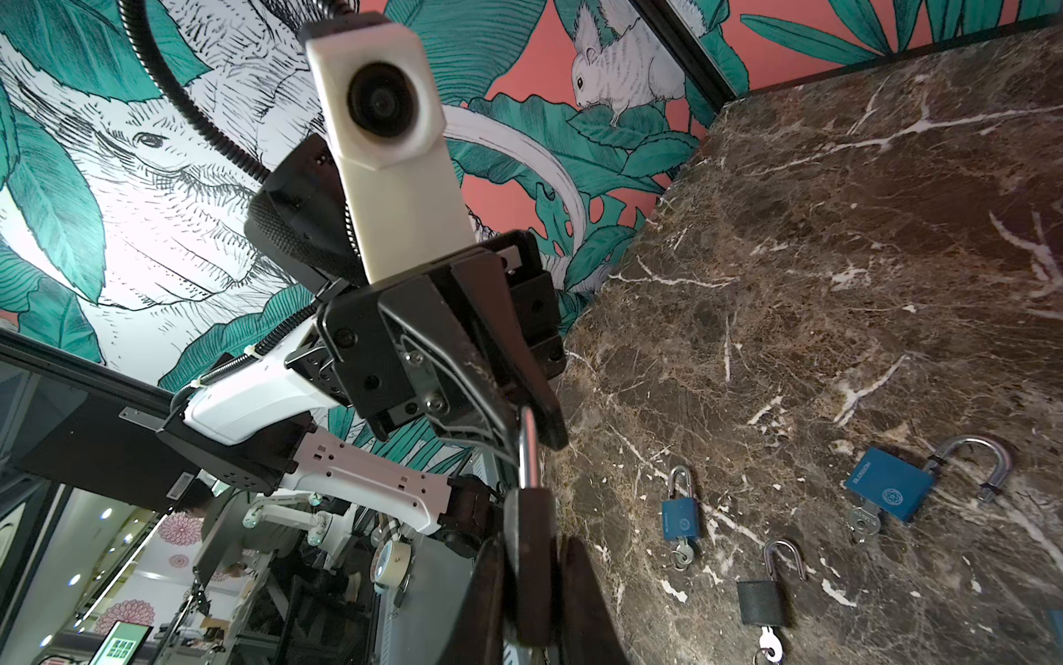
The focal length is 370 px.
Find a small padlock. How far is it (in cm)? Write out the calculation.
Location: (681, 522)
Endpoints: (674, 467), (682, 538)
Size in pixels = sqrt((682 - 674)**2 + (538 - 467)**2) = 71 px
Physical size ~ 7.1 cm
Depth = focal length * physical size / size in pixels = 370 * 7.1 / 71 = 37.0 cm
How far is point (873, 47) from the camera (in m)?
0.467
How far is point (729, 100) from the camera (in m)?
0.694
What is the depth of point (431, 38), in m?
0.587
